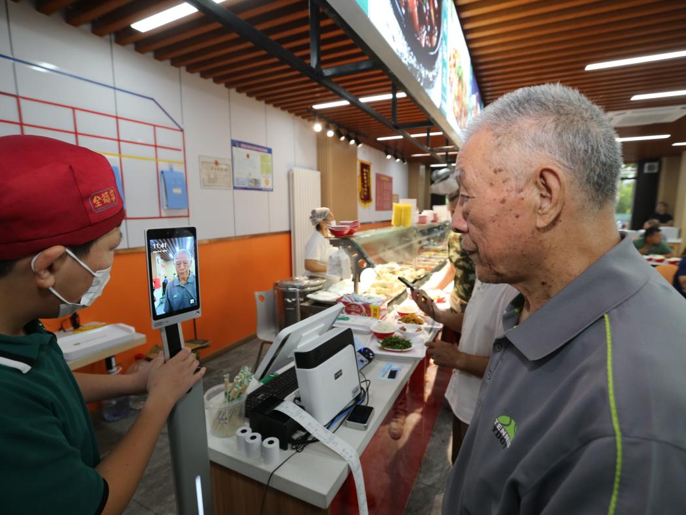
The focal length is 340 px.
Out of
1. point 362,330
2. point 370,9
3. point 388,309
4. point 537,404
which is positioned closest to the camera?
point 537,404

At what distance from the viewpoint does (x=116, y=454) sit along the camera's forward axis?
99cm

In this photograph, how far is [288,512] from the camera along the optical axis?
1.30 meters

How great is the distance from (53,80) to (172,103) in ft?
4.05

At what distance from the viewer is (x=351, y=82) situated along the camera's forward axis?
4.58m

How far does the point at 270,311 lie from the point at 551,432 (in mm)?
3347

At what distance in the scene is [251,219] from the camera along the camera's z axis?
212 inches

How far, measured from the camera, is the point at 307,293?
337cm

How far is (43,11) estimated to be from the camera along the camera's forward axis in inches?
113

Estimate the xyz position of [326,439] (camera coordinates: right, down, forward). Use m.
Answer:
(-0.07, 0.71, 1.33)

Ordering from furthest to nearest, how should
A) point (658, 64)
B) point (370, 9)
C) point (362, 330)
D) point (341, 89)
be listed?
point (658, 64) → point (362, 330) → point (341, 89) → point (370, 9)

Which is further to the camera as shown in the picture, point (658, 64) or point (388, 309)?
point (658, 64)

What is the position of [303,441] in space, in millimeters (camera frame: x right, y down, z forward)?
(-162, 753, 1398)

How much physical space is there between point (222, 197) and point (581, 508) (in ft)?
16.2

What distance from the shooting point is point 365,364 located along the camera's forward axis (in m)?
2.09

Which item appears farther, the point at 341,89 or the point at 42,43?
the point at 42,43

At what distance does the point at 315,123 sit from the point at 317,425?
5467 mm

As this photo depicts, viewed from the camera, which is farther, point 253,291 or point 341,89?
point 253,291

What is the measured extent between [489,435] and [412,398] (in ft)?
6.89

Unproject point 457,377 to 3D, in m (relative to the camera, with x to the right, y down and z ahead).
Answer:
(0.68, 0.72, 2.06)

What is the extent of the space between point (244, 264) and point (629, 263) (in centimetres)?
504

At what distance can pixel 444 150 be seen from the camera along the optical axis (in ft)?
19.5

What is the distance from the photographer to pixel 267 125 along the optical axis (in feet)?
18.5
